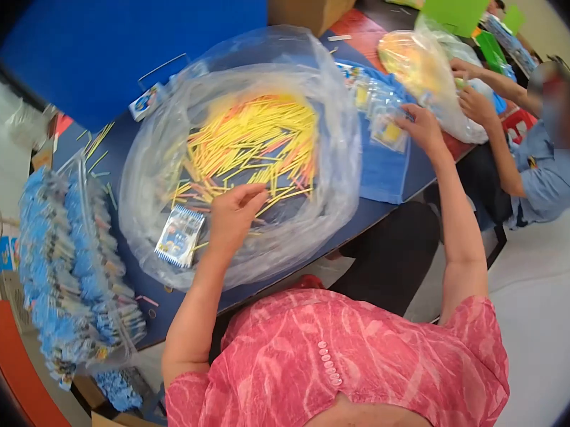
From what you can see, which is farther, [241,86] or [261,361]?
[241,86]

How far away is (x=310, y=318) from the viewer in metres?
0.298

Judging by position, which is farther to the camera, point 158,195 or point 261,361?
point 158,195

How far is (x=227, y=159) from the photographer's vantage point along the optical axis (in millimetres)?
438

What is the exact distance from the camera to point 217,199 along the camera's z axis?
318 millimetres

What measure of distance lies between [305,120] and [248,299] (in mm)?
386

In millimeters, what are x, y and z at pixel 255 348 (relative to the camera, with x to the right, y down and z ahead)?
(-41, 184, 256)

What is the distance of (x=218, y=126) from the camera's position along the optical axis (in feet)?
1.419

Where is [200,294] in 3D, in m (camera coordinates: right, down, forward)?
(-0.123, 0.117, 0.287)

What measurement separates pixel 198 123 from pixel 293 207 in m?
0.286

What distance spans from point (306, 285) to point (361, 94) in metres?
0.736

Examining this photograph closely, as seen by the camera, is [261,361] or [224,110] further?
[224,110]

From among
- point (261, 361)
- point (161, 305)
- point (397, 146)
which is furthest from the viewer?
point (397, 146)

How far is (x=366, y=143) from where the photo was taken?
436mm

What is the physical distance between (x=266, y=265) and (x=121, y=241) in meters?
0.354

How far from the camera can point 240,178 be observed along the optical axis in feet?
1.419

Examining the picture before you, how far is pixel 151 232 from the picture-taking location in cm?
38.6

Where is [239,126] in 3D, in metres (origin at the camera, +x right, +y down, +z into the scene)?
(-0.096, -0.186, 0.434)

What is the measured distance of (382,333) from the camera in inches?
9.16

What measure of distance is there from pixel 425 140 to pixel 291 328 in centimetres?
38.7

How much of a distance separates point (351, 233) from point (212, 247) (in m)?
0.267

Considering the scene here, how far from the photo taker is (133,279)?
0.385m

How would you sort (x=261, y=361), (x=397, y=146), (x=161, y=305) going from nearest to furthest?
(x=261, y=361) → (x=161, y=305) → (x=397, y=146)
